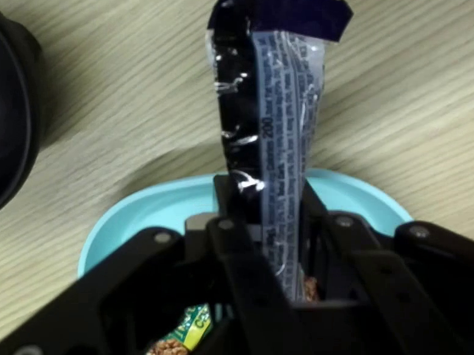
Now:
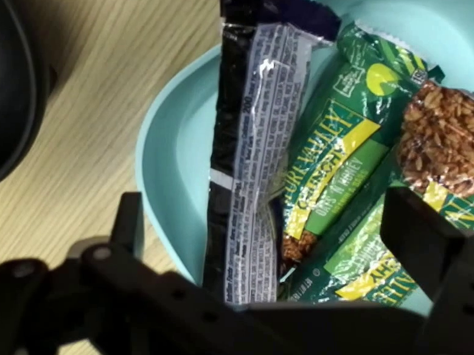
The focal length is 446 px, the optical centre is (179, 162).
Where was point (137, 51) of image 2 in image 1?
[116, 151]
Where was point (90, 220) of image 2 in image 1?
[22, 272]
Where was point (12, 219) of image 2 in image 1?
out of view
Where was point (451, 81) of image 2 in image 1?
hidden
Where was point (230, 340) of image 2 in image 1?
on the gripper
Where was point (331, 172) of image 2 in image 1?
hidden
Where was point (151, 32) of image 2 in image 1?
[133, 140]
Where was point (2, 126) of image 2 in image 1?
out of view
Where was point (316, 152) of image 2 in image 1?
hidden
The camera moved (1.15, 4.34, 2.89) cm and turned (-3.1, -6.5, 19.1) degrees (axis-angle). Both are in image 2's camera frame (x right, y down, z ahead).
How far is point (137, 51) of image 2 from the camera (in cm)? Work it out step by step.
In image 1: (116, 151)
Lens distortion: small
Corrected for the turn = (116, 151) rotated by (3.1, 6.5, -19.1) degrees = (162, 140)
Parallax in y = 140 - 51 = 89 px
Pixels from centre = 140 - 162 = -22 px
Depth = (focal length × move down - pixels from centre × move ahead) / parallax = (446 × 4.34 - (-22) × 2.89) / 89 = (1935.64 - (-63.58)) / 89 = 1999.22 / 89 = 22.5 cm
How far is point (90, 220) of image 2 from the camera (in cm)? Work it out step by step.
In image 1: (22, 272)
Lens distortion: small
Corrected for the turn = (22, 272) rotated by (3.1, 6.5, -19.1) degrees = (116, 280)
Parallax in y = 280 - 220 = 60 px
Pixels from centre = 280 - 162 = 118 px
Depth = (focal length × move down - pixels from centre × move ahead) / parallax = (446 × 4.34 - 118 × 2.89) / 60 = (1935.64 - 341.02) / 60 = 1594.62 / 60 = 26.6 cm
